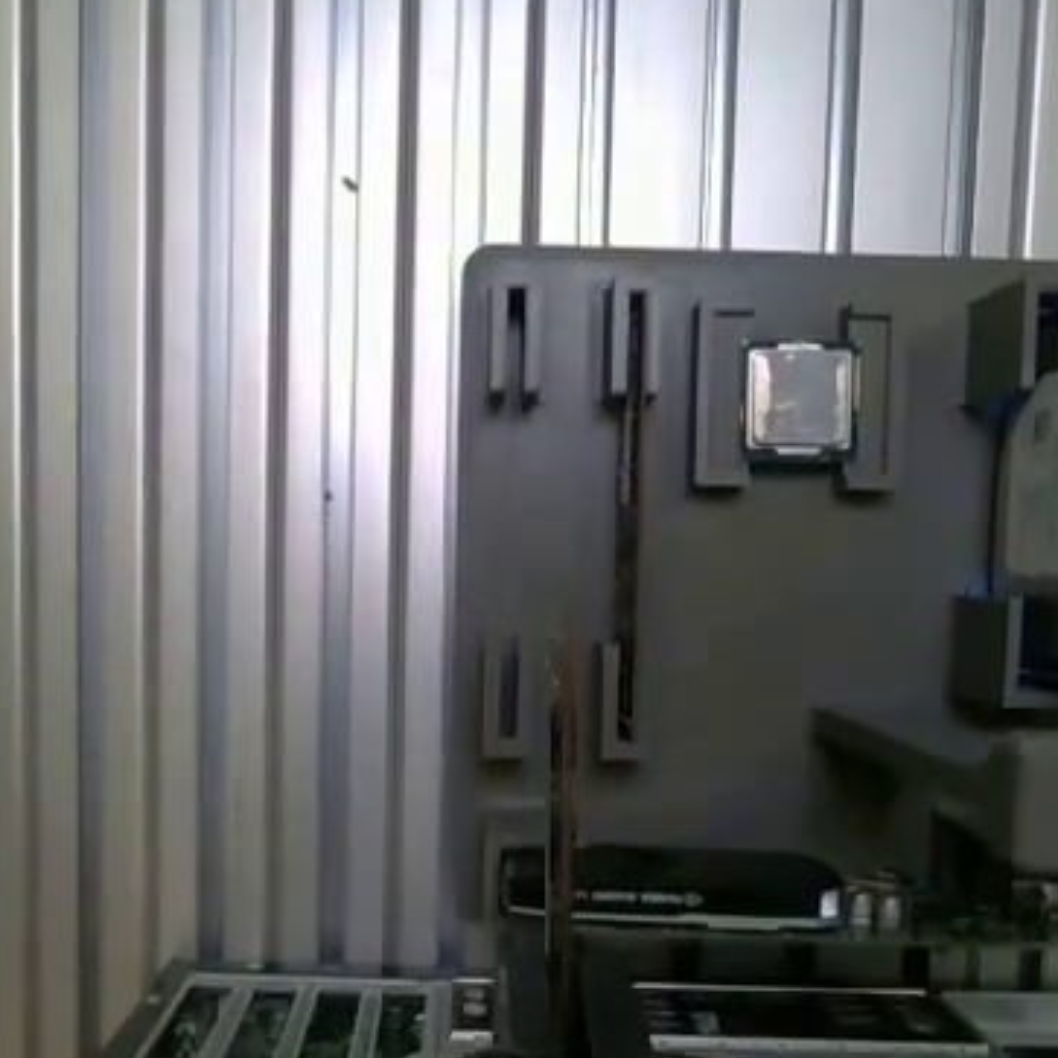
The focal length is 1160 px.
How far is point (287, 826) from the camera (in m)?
0.379
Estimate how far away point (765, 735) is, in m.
0.373
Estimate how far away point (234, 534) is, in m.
0.371
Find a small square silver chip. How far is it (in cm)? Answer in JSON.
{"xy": [802, 383], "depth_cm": 35.0}
